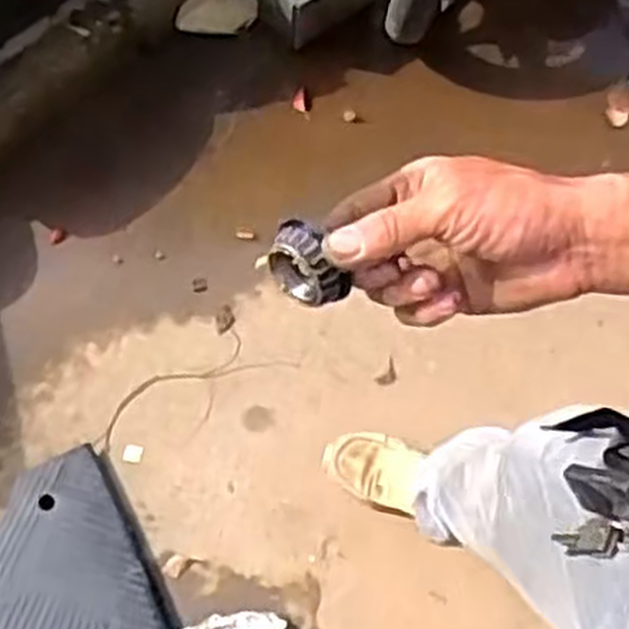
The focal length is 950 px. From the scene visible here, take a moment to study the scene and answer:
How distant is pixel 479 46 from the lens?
180.6 cm

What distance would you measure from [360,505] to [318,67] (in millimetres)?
854

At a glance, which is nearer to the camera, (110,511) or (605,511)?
(605,511)

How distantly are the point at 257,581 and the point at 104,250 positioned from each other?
637mm

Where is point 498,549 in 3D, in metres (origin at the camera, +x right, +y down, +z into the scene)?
(0.156, 0.199, 0.819)

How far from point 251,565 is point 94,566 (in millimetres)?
232

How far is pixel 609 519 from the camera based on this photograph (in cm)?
63.0

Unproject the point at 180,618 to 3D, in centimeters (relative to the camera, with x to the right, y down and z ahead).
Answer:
(-19.7, 44.5, 141.8)

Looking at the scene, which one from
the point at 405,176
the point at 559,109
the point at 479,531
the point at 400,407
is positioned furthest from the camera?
the point at 559,109

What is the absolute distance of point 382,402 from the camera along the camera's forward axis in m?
1.545

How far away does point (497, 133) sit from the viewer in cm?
181.9

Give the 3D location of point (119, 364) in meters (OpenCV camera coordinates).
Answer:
(-0.330, 0.083, 1.607)

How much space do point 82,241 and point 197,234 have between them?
0.226 metres

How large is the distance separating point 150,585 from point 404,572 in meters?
0.377

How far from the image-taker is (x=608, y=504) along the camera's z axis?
0.625 meters

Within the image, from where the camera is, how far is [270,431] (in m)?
1.551

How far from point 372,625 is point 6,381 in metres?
0.751

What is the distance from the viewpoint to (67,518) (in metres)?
1.441

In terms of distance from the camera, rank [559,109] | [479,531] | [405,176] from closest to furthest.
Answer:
[405,176] < [479,531] < [559,109]

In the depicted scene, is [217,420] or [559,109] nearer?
[217,420]

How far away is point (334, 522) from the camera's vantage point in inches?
57.83

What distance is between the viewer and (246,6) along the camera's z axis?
1.868 metres
